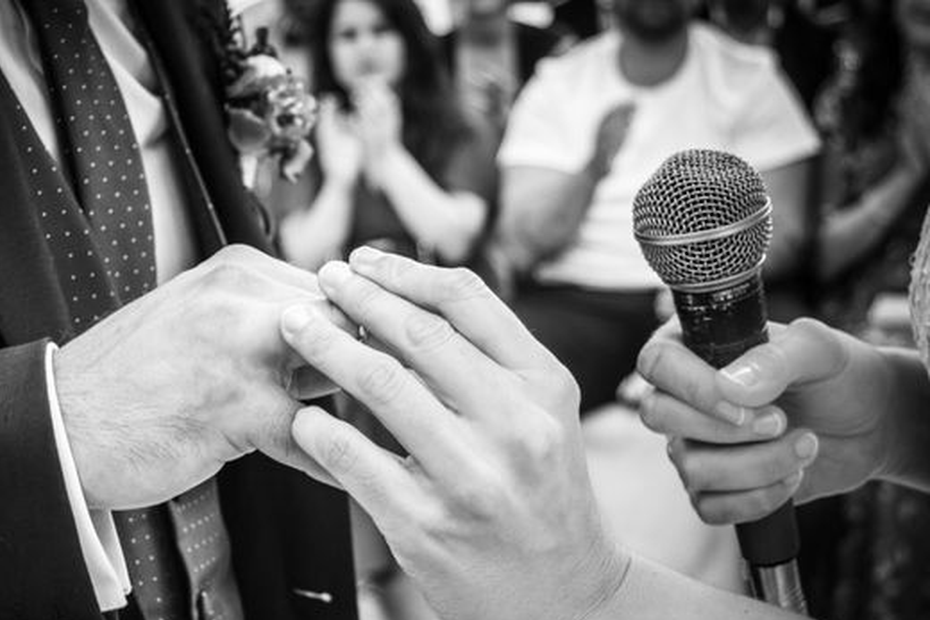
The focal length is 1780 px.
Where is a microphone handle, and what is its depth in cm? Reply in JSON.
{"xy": [719, 347], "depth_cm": 71.1}
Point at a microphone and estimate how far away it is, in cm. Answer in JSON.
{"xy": [721, 306], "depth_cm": 69.4}
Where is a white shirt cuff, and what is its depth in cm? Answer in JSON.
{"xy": [88, 519], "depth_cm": 59.1}
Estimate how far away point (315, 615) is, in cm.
77.4
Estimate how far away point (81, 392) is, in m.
0.589
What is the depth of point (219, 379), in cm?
58.5
